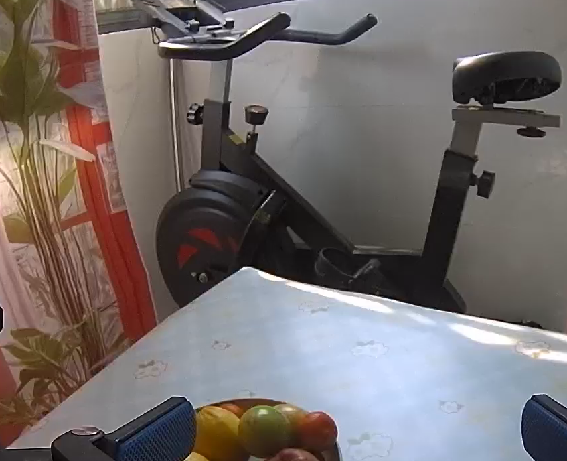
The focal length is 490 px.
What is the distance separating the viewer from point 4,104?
766mm

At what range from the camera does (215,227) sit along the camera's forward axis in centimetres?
128.2

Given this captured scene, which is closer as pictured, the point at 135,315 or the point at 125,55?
the point at 135,315

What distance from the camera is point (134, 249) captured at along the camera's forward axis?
1.086 meters

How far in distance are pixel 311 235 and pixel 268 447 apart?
2.584 ft

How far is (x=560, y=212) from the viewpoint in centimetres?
111.1

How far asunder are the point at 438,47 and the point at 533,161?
364mm

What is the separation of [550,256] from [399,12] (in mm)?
738

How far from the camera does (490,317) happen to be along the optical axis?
51.31 inches

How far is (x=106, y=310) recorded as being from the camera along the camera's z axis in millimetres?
1002

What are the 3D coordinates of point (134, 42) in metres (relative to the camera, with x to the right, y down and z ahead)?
(-0.466, -0.574, 1.407)

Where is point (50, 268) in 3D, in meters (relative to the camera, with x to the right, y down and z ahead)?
(-0.452, 0.061, 0.887)

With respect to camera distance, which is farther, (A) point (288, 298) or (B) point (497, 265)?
(B) point (497, 265)

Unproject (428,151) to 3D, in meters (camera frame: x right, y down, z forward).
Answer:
(0.366, -0.207, 1.238)

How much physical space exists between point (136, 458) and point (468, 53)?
3.905 feet

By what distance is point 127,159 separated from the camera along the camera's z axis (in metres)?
1.438

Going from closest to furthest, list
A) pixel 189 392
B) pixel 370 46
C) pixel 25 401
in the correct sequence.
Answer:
pixel 189 392 < pixel 25 401 < pixel 370 46

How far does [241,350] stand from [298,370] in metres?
0.095

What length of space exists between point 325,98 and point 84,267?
30.37 inches

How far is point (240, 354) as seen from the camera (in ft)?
2.068

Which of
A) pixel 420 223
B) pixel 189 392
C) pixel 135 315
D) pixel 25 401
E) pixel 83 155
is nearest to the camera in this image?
pixel 189 392

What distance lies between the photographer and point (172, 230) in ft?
4.495

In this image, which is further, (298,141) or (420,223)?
(298,141)
